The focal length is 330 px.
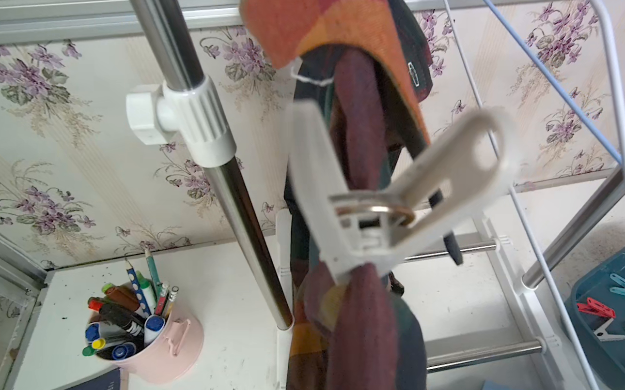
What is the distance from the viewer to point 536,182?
633mm

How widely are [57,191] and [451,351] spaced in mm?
591

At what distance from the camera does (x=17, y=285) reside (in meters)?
0.602

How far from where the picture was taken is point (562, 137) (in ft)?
1.832

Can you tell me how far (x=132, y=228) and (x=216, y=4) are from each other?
0.387 m

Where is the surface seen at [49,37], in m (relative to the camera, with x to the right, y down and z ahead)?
(-0.217, -0.125, 0.317)

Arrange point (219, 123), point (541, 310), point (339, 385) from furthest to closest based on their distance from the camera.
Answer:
point (541, 310), point (219, 123), point (339, 385)

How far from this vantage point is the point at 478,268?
525 mm

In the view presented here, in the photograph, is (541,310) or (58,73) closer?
(58,73)

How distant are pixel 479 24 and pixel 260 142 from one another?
13.11 inches

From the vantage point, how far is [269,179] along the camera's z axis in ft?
1.742

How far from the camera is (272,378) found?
47.1 cm

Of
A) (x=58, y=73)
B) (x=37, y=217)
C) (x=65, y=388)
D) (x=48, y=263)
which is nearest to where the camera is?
(x=58, y=73)

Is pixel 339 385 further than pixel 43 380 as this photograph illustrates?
No

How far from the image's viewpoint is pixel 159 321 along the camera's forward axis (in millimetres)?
415

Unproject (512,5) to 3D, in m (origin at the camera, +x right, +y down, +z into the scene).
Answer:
(0.260, -0.232, 0.383)

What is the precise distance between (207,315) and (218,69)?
0.340 meters

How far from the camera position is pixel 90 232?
57.8cm

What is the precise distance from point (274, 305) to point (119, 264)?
0.342 metres

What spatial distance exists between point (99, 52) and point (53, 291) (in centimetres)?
39.3

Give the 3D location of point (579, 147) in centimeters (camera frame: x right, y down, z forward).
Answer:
(54.6, -9.2, 58.4)

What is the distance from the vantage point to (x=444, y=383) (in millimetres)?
428

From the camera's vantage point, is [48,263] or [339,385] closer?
[339,385]
